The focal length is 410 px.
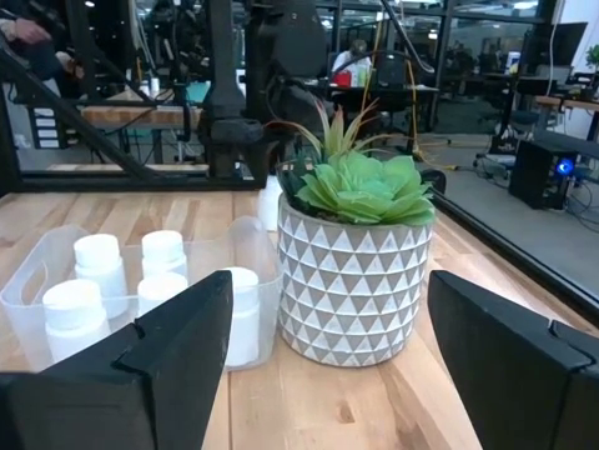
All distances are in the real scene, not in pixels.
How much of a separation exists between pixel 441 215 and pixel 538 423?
2.125ft

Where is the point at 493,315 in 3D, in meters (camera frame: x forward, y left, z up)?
(0.077, -0.037, -0.017)

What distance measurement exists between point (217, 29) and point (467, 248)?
493 millimetres

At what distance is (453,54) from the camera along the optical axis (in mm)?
4129

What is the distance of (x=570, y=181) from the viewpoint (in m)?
3.28

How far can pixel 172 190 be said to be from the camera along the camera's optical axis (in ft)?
2.43

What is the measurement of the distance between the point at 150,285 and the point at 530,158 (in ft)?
12.12

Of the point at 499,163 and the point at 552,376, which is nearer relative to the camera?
the point at 552,376

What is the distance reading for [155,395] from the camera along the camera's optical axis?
0.06 meters

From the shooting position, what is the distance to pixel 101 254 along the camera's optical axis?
289 millimetres

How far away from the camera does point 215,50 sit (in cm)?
63.6

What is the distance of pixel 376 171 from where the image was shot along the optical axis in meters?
0.32

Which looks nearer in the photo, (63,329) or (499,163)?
(63,329)

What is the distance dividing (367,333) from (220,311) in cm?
25.2

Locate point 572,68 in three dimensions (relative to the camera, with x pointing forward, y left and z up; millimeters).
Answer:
(3391, -2322, 1334)

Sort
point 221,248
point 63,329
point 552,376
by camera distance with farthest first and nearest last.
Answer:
point 221,248 → point 63,329 → point 552,376

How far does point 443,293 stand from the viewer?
97 millimetres
